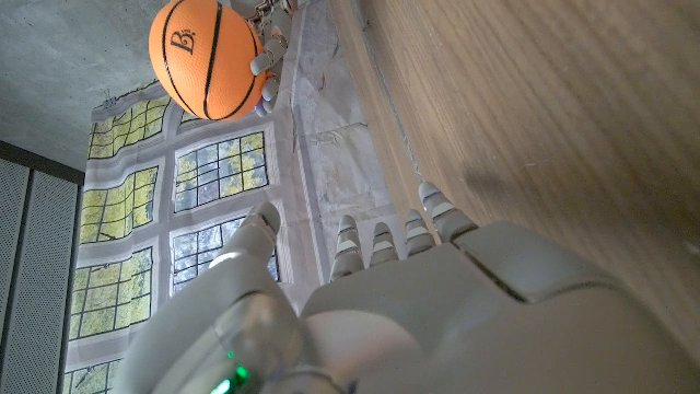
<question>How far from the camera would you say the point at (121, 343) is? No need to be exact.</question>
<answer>It's about 603 millimeters away.</answer>
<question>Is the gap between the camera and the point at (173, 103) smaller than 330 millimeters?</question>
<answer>no</answer>
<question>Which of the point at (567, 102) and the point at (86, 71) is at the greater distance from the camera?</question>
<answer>It would be the point at (86, 71).</answer>
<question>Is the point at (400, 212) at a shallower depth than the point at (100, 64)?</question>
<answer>yes</answer>
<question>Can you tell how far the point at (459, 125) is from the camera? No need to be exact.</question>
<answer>About 191 millimeters.</answer>
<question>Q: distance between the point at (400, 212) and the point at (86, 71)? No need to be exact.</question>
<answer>Best guess: 1237 millimeters.</answer>
